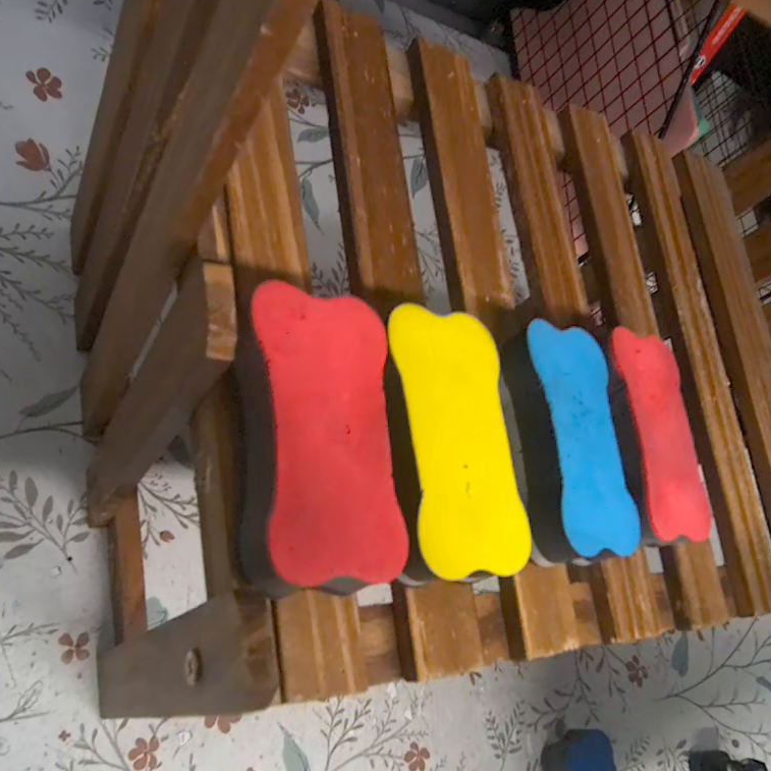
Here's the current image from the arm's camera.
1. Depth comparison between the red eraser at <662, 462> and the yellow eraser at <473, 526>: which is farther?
the red eraser
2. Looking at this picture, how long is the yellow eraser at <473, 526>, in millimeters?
around 67 mm
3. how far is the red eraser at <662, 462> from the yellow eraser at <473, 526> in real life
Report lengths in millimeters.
around 81 mm
